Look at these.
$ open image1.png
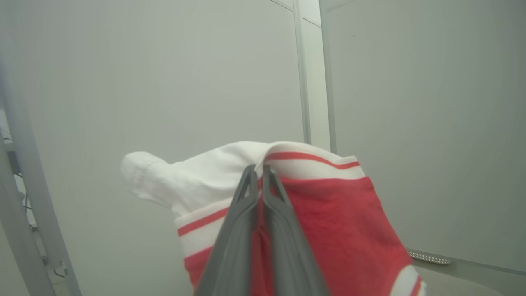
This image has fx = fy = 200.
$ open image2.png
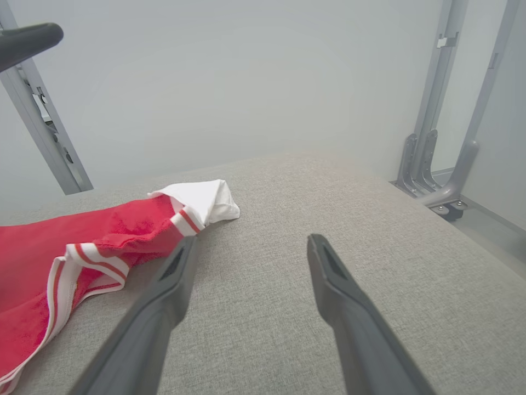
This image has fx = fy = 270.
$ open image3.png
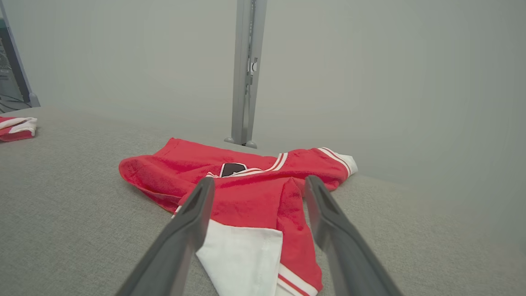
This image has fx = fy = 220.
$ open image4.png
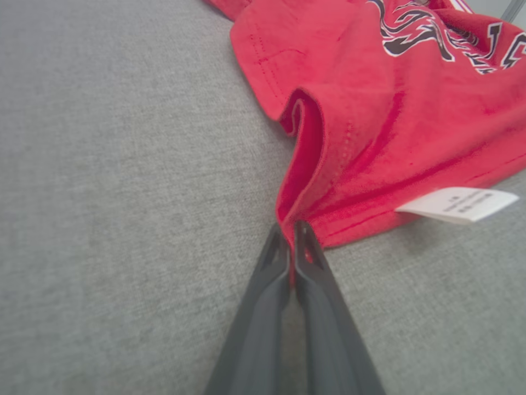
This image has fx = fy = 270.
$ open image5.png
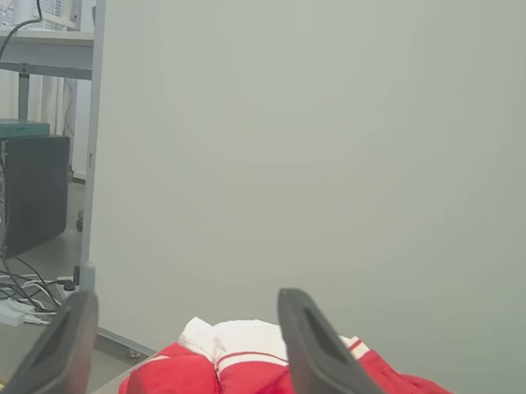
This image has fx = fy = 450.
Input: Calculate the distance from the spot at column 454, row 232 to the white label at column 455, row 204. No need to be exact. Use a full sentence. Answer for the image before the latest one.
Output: The vector from the spot at column 454, row 232 to the white label at column 455, row 204 has a length of 30 mm.
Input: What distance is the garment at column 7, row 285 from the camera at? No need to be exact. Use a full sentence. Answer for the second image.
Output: Relative to the camera, the garment at column 7, row 285 sits at a depth of 220 mm.
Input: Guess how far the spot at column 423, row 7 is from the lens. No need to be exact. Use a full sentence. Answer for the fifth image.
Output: The camera sees the spot at column 423, row 7 at a depth of 764 mm.
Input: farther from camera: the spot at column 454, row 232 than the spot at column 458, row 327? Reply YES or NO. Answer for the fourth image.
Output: YES.
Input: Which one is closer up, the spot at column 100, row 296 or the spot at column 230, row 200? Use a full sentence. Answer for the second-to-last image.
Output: In the depth comparison of the spot at column 100, row 296 and the spot at column 230, row 200, the closer one is the spot at column 100, row 296.
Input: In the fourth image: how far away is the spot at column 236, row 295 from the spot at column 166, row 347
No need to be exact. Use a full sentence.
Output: In the real scene, the spot at column 166, row 347 and the spot at column 236, row 295 are separated by 23 mm, point to point.
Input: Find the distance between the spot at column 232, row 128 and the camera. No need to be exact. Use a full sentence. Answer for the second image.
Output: The camera depth at the spot at column 232, row 128 is 728 mm.
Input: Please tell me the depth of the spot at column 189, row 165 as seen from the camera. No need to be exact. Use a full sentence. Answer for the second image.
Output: Seen from the camera, the spot at column 189, row 165 lies at a depth of 747 mm.
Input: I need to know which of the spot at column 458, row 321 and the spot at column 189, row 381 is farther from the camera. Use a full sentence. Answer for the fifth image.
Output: From the camera's viewpoint, the farther of the spot at column 458, row 321 and the spot at column 189, row 381 is the spot at column 458, row 321.
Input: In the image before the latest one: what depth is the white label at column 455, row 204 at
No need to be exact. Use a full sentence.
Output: The white label at column 455, row 204 has a depth from the camera of 87 mm.
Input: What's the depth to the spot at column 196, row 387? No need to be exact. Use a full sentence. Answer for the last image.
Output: The camera depth at the spot at column 196, row 387 is 284 mm.
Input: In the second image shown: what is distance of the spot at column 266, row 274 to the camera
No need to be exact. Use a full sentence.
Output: Along the camera's viewing axis, the spot at column 266, row 274 is 238 mm out.
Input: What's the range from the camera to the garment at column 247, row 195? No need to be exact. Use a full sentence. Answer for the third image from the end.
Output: The garment at column 247, row 195 sits 243 mm from the camera.
